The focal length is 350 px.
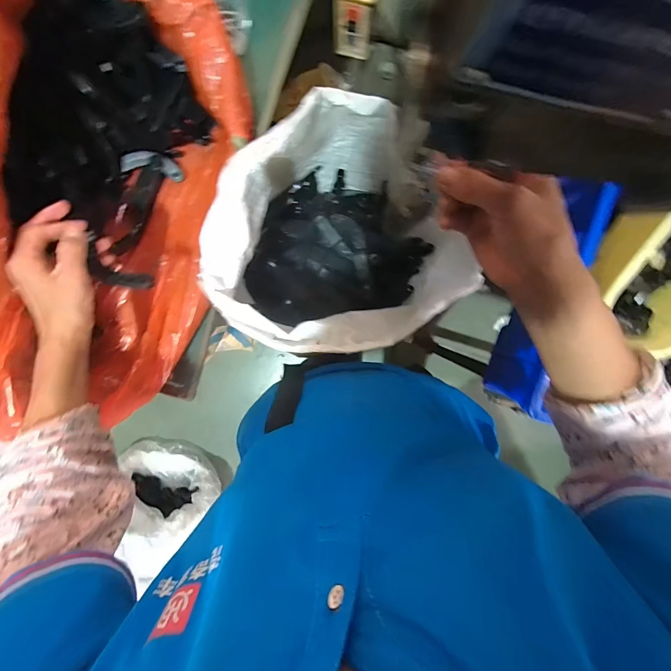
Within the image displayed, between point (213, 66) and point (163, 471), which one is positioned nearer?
point (213, 66)

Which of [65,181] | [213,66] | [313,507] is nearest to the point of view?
[313,507]

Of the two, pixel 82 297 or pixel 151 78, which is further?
pixel 151 78

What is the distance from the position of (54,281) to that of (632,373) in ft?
1.758

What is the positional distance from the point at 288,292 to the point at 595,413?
552 mm

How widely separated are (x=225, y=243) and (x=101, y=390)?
0.276 metres

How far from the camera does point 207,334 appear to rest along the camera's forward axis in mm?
568

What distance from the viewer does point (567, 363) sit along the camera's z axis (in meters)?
0.274

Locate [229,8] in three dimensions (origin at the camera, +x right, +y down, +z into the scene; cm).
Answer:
(-14.4, -44.3, 47.2)

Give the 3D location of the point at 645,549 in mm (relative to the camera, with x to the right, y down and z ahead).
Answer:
(180, 124, 202)

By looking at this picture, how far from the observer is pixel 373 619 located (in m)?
0.154

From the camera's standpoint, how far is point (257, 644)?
156mm

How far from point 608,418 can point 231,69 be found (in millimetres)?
549

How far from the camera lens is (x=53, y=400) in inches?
14.30

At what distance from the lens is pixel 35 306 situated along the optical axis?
1.229ft

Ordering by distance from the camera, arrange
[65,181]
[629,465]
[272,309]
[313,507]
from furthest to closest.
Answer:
[272,309], [65,181], [629,465], [313,507]

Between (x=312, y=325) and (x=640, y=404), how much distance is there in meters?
0.348

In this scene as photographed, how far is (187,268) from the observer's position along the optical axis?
1.698ft

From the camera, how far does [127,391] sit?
48.5cm

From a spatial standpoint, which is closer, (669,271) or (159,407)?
(669,271)

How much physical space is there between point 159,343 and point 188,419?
106.6 centimetres

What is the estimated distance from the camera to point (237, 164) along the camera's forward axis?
438 mm

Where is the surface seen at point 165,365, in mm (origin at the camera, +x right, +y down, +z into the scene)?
(-253, 45, 519)
